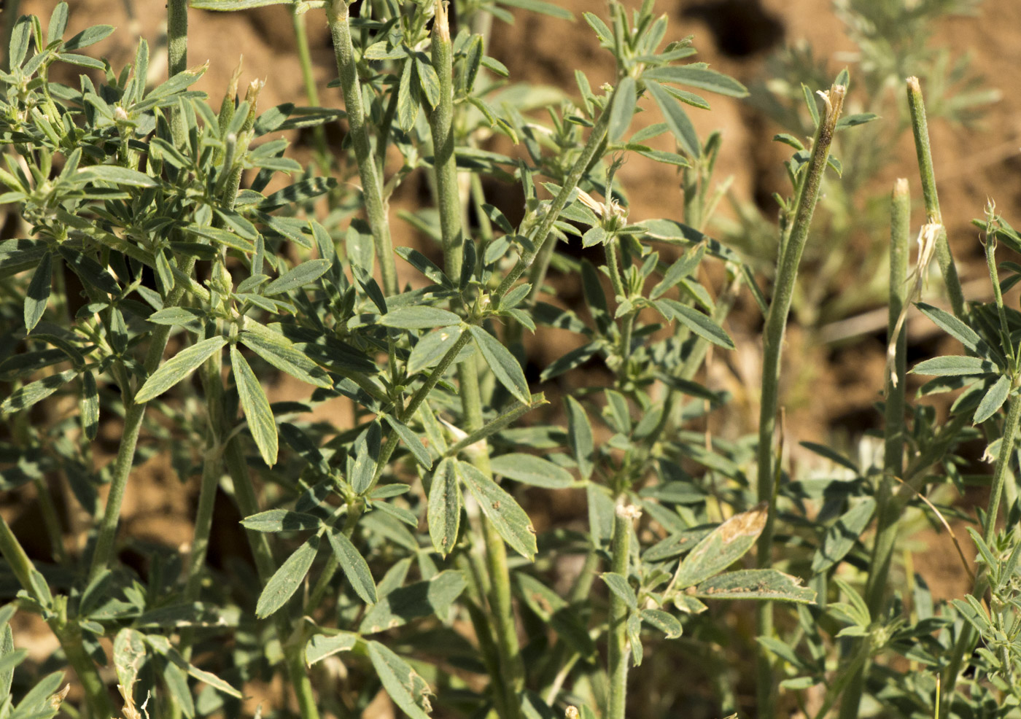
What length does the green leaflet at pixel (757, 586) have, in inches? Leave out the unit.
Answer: 0.9
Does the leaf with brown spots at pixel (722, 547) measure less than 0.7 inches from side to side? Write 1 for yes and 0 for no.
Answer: 1
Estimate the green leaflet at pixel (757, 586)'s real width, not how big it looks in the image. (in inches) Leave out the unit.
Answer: 0.2
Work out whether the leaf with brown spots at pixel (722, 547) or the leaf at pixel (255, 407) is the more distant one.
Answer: leaf with brown spots
